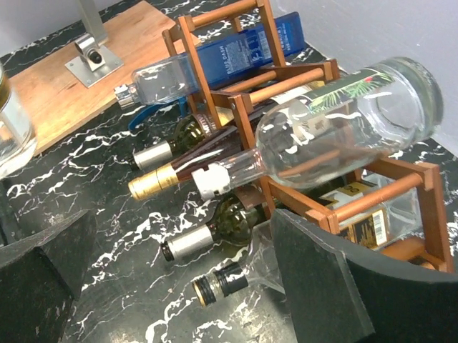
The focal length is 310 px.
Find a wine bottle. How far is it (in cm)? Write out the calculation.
Pixel: (358, 119)
Endpoints: (197, 186), (437, 86)
Size in the image = √((437 − 197)² + (186 − 86)²) = 260 px
Actual size ≈ 23.7 cm
Distance = focal length × actual size ÷ size in the image = 310 × 23.7 ÷ 260 = 28.3 cm
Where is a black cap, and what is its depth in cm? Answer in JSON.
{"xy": [164, 246], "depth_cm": 41.7}
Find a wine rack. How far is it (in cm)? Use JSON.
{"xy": [417, 175], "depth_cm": 28.5}
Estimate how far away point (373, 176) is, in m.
0.384
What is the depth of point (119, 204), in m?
0.547
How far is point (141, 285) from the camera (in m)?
0.481
